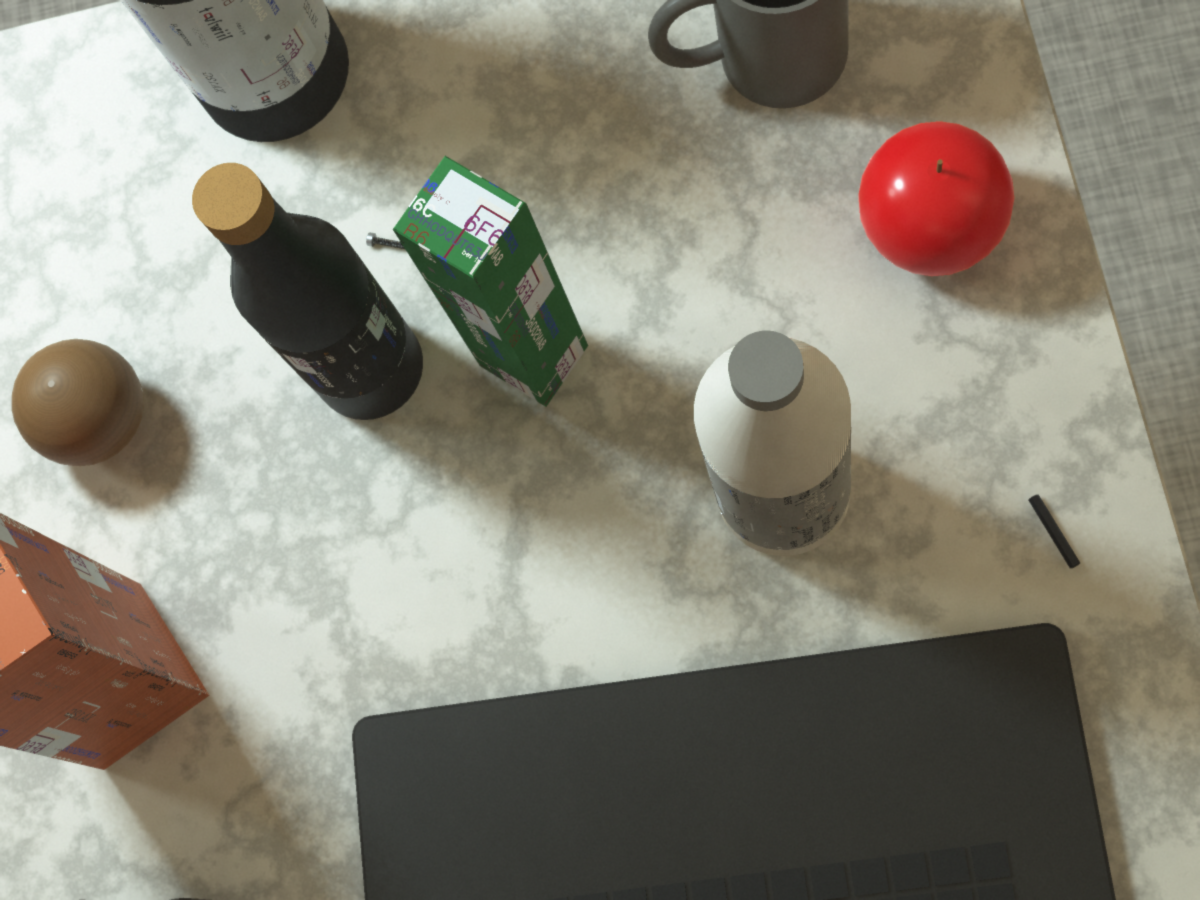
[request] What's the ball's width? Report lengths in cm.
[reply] 6.5 centimeters
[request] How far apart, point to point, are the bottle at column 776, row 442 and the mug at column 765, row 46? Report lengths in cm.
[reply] 25.4 centimeters
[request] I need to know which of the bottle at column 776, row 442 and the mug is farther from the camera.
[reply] the mug
